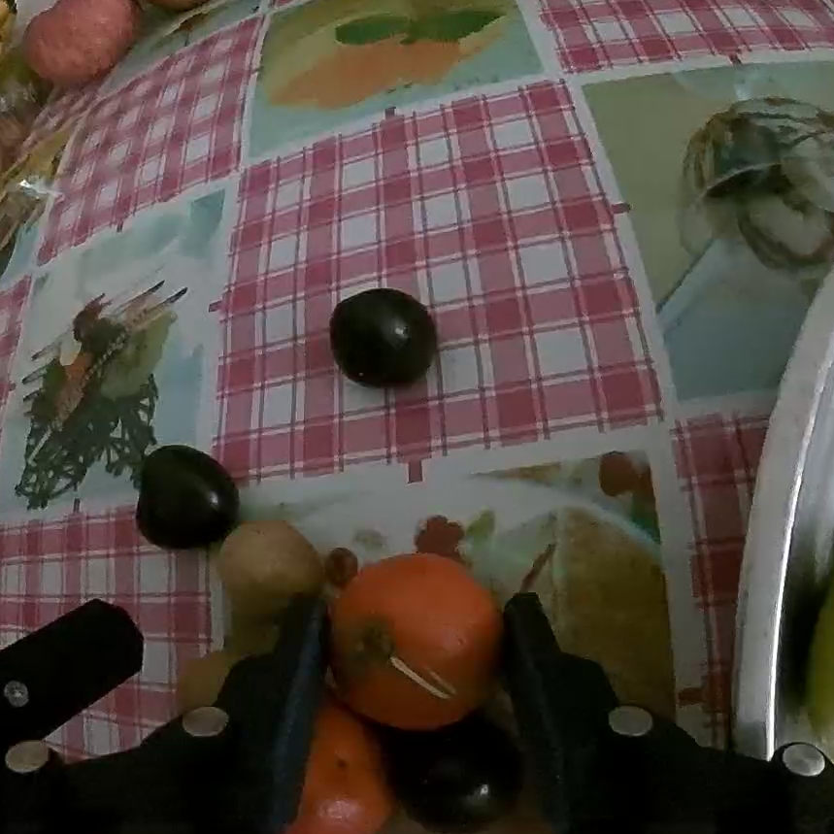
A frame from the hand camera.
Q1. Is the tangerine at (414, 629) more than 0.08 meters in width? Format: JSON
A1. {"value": false}

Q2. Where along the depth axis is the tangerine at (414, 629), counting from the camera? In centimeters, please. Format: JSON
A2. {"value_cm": 10}

